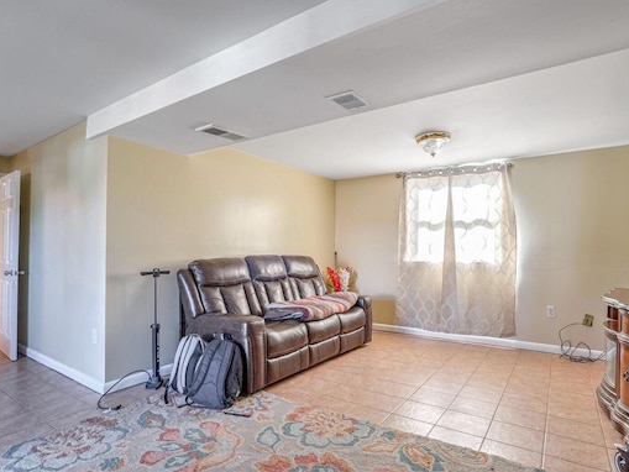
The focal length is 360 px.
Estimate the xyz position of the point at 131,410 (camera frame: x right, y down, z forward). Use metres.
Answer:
(-1.29, 1.23, 2.50)

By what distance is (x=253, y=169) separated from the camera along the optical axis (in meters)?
4.32

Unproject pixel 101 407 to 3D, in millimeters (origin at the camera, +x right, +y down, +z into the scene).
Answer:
(-1535, 1235, 2554)

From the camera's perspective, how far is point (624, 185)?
12.6 feet

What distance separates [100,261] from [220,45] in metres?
1.98

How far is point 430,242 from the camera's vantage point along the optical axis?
482 centimetres

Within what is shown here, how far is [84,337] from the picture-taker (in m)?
3.03

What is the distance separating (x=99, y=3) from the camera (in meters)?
1.59

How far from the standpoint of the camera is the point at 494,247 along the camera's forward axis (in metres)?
4.39

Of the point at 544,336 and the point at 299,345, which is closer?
the point at 299,345

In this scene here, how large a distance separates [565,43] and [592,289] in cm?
332

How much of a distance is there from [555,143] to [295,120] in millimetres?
2843

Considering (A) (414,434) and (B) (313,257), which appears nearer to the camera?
(A) (414,434)

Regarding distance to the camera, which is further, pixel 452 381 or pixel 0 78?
pixel 452 381

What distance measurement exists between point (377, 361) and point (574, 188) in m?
2.85

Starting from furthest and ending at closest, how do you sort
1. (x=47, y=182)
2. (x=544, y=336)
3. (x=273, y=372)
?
1. (x=544, y=336)
2. (x=47, y=182)
3. (x=273, y=372)

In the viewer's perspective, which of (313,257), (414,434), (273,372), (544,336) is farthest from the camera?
(313,257)

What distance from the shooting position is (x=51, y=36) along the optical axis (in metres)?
1.83

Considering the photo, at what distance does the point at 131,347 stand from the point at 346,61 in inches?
109

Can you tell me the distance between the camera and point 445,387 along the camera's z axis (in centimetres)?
307

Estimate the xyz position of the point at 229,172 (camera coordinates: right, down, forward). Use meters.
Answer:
(-0.94, -0.70, 3.98)

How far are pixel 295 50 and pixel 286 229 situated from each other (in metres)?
3.19

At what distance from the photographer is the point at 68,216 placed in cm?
326
